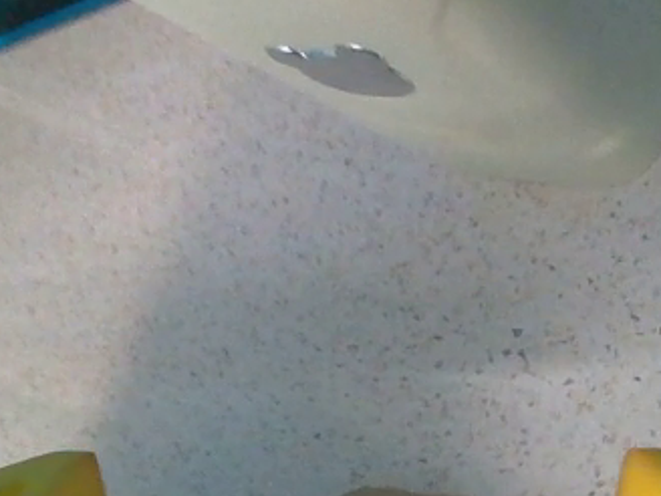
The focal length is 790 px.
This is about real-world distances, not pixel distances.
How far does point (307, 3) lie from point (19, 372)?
0.440 metres

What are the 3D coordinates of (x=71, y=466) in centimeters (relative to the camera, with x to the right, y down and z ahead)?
(-2.8, 2.3, 8.7)

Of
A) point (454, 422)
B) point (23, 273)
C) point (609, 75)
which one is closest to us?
point (609, 75)

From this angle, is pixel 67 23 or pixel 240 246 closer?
pixel 240 246

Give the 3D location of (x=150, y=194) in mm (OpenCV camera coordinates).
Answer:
(-116, -35, 512)

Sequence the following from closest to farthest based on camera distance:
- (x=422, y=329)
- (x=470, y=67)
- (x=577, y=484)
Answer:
1. (x=470, y=67)
2. (x=577, y=484)
3. (x=422, y=329)

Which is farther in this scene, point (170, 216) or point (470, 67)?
point (170, 216)

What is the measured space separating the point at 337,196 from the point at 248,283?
70 mm

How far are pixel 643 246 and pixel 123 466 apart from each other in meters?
0.310

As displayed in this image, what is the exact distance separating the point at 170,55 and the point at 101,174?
0.317 ft

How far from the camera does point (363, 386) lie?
36.2 centimetres

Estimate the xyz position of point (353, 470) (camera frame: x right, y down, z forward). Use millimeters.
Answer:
(10, 98, 354)

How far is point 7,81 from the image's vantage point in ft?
2.323

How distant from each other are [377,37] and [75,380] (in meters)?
0.371

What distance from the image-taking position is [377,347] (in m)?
0.363

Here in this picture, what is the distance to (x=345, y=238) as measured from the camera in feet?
1.287

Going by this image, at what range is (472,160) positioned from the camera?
0.322 meters

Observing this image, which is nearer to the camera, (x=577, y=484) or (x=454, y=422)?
(x=577, y=484)

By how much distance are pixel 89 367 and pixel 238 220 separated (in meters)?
0.144

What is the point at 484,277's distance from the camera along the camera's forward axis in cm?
33.6

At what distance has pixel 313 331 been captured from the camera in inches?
15.35

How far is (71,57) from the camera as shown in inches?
25.19

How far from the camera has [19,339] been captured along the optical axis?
567mm
